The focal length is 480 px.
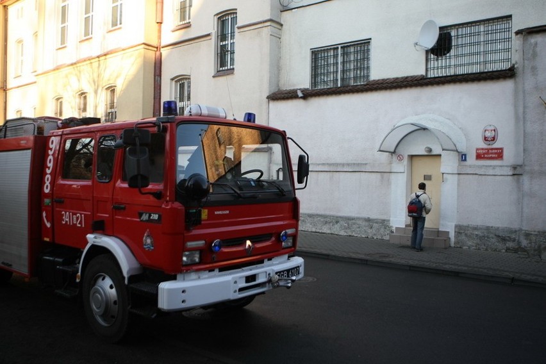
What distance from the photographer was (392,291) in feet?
26.1

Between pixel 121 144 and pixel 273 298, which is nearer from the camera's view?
pixel 121 144

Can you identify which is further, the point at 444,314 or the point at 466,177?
the point at 466,177

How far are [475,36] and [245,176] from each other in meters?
9.15

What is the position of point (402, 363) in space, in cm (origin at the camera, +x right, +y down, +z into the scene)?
(129, 180, 478)

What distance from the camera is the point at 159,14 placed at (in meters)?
18.7

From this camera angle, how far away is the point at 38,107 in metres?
24.1

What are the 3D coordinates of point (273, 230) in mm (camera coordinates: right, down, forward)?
(11, 558, 5555)

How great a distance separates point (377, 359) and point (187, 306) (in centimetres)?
199

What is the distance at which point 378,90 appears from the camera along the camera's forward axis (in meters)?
13.1

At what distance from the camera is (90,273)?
532 centimetres

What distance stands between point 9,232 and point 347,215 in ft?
30.0

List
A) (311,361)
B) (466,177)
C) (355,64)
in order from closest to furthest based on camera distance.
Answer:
(311,361), (466,177), (355,64)

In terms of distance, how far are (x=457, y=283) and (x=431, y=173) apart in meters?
4.48

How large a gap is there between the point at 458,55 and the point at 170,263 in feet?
34.0

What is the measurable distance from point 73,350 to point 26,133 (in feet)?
13.0

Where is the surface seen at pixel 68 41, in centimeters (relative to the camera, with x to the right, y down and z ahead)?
(-948, -652, 2231)

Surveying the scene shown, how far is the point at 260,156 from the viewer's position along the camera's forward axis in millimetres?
5734

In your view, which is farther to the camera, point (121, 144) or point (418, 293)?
point (418, 293)

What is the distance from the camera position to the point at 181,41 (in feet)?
59.8

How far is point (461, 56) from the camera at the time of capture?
12.2 m

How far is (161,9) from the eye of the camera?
18.7m

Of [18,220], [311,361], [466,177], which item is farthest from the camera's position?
[466,177]
